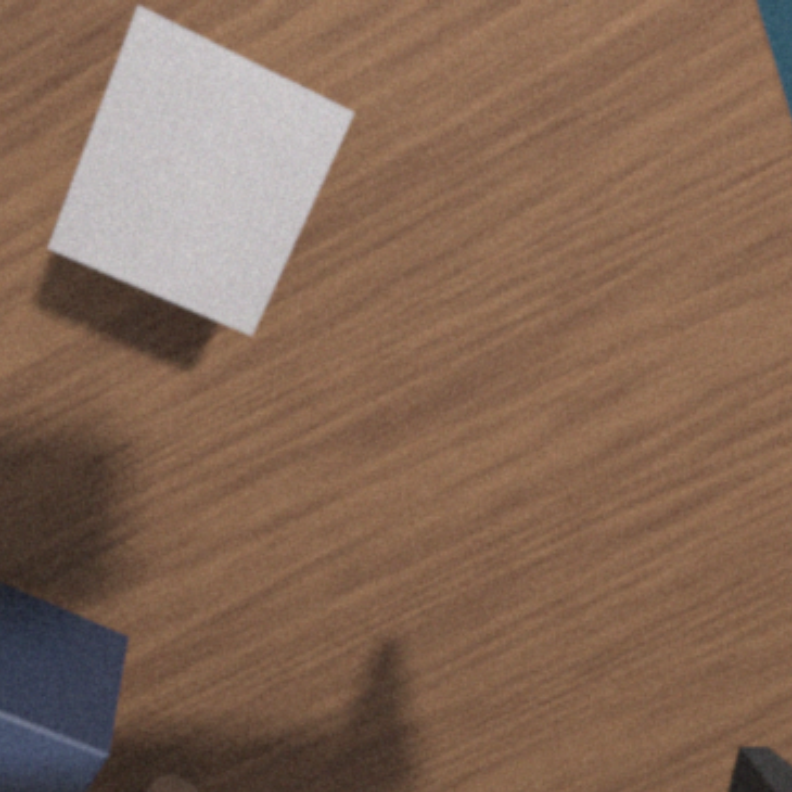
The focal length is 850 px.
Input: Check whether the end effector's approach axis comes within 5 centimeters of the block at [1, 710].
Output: No
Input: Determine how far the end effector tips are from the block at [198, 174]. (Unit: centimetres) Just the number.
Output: 9
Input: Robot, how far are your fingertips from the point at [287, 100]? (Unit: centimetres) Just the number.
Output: 10
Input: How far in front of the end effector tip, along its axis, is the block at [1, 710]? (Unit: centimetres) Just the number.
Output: 7
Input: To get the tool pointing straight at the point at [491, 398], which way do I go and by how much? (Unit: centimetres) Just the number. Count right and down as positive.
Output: +5, +0
